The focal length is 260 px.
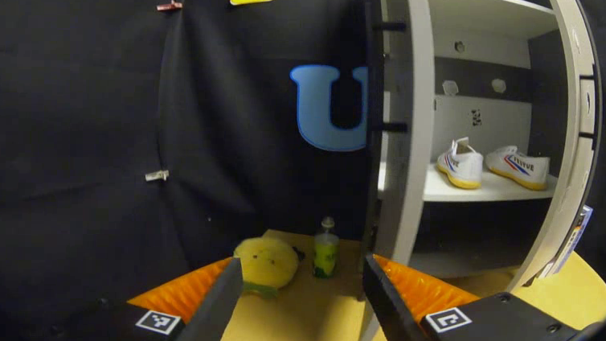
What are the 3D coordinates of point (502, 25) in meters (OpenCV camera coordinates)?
(0.535, -0.405, 0.411)

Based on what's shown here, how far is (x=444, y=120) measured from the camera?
0.62m

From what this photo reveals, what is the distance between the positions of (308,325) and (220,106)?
0.78 m

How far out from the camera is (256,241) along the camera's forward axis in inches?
23.76

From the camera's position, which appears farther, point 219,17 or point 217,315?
point 219,17

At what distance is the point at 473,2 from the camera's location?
0.34 meters

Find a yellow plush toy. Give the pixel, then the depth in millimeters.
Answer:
(266, 263), 539 millimeters

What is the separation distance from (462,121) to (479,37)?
0.29m

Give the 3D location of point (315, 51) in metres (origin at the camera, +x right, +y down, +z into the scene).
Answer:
(0.041, -0.424, 0.727)

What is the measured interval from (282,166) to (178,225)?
0.53 meters

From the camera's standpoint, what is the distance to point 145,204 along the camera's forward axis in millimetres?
788

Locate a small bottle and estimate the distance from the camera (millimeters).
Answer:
[325,248], 637 millimeters

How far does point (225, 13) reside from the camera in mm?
744

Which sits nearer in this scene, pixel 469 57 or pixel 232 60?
pixel 469 57

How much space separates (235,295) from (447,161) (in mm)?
532

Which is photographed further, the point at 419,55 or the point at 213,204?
the point at 213,204

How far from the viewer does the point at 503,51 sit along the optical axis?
1.628 feet

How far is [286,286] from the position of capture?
0.58 metres

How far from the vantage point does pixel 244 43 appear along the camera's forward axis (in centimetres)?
77.0
